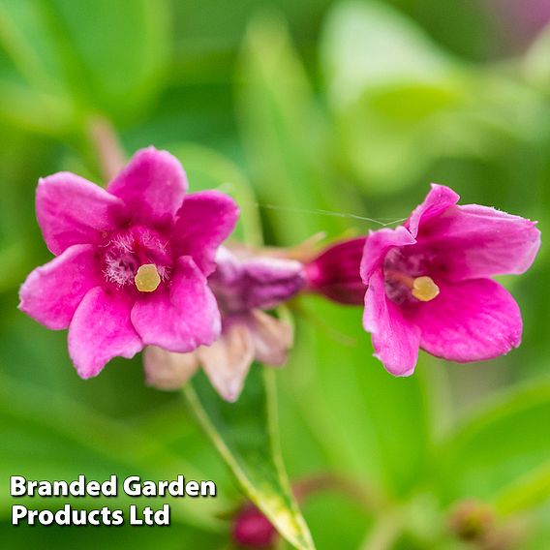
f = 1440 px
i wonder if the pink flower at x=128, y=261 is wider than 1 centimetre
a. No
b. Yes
b.
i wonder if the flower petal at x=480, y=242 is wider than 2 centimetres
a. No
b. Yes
a.
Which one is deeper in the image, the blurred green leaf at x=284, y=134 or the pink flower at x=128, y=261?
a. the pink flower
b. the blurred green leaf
b.
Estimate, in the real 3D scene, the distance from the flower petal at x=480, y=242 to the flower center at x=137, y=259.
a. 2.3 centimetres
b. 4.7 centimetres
b.
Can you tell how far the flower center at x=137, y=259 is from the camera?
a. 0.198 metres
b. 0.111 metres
a.
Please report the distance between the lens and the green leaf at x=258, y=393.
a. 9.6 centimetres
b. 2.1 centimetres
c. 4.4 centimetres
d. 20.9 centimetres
d.
